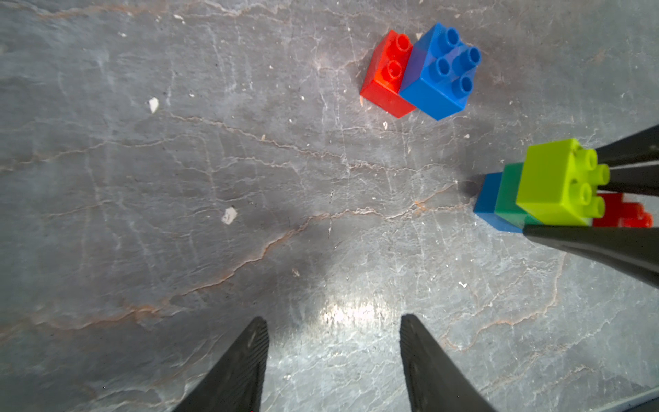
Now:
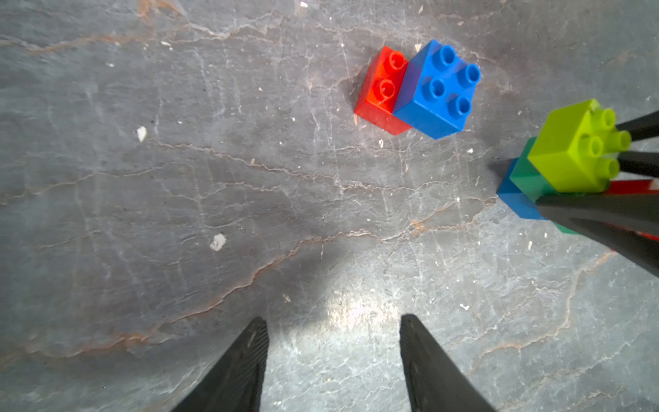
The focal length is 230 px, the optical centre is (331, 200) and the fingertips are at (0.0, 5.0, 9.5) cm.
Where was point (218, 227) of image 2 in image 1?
[230, 201]
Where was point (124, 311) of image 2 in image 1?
[134, 283]
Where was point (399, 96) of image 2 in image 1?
[405, 78]
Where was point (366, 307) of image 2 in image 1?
[372, 283]
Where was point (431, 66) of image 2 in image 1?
[437, 47]
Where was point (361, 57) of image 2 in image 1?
[366, 42]
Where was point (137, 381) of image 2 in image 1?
[147, 354]
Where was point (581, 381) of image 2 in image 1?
[568, 357]
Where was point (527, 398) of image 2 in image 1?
[520, 372]
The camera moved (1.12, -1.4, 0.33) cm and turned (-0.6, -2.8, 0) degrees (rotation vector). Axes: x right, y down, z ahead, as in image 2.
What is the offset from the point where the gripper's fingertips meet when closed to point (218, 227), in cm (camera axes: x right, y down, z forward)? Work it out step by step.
Match in image 1: (230, 201)
Lens distortion: small
Without the rotation = (230, 201) rotated by (0.6, 2.8, 0) degrees = (243, 199)
Parallax in y = 199 - 227 = -28 px
Pixels from centre = 199 - 200 = -1 px
Depth = (focal length * move down - pixels from centre * move ahead) / parallax = (230 * (-1.4) - (-1) * 0.33) / (-28) = (-322 - (-0.33)) / (-28) = -321.67 / (-28) = 11.5 cm
Right of the camera = (x - centre x) * depth / focal length = (218 - 331) * 11.5 / 230 = -5.7 cm
Down from the camera = (y - centre y) * depth / focal length = (227 - 200) * 11.5 / 230 = 1.4 cm
Offset = (right, down, depth) - fingertips = (-5.7, 1.4, 11.5) - (0.0, 5.0, 9.5) = (-5.7, -3.6, 2.0) cm
Would closing now pinch that exact spot? no
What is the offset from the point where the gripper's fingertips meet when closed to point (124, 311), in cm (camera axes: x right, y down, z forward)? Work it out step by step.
Match in image 1: (134, 283)
Lens distortion: small
Without the rotation = (134, 283) rotated by (0.6, 2.8, 0) degrees = (153, 277)
Parallax in y = 277 - 311 = -34 px
Pixels from centre = 277 - 200 = 77 px
Depth = (focal length * move down - pixels from centre * move ahead) / parallax = (230 * (-1.4) - 77 * 0.33) / (-34) = (-322 - 25.41) / (-34) = -347.41 / (-34) = 10.2 cm
Right of the camera: about -9.2 cm
Down from the camera: about 4.6 cm
Offset = (right, down, depth) - fingertips = (-9.2, 4.6, 10.2) - (0.0, 5.0, 9.5) = (-9.2, -0.4, 0.7) cm
Would closing now pinch that exact spot? no
